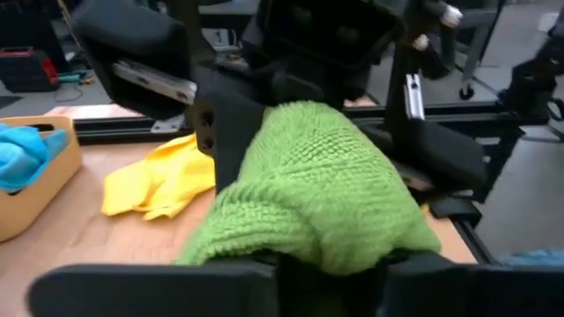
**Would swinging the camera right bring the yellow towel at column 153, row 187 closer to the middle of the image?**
no

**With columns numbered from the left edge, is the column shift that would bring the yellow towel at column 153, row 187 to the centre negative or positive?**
positive

